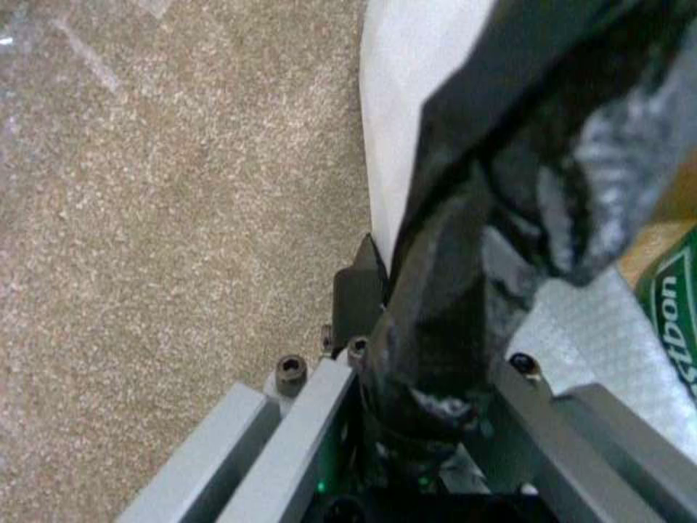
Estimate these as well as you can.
The surface at x=43, y=326 to the surface at x=167, y=341, how far in centimeters? Return JSON. -> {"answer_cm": 7.0}
does the surface at x=43, y=326 sit closer to the lens than the surface at x=565, y=426 does
Return JSON. -> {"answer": false}
Where along the depth axis is the surface at x=296, y=68, counting from the camera in centimeters? Return JSON. -> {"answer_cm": 26.1}
What distance separates the surface at x=281, y=288 from the surface at x=149, y=59 in centimeters? Return JSON. -> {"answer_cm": 14.7}
whether the surface at x=167, y=341 is farther from the viewer than the surface at x=149, y=59
Return JSON. -> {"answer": true}
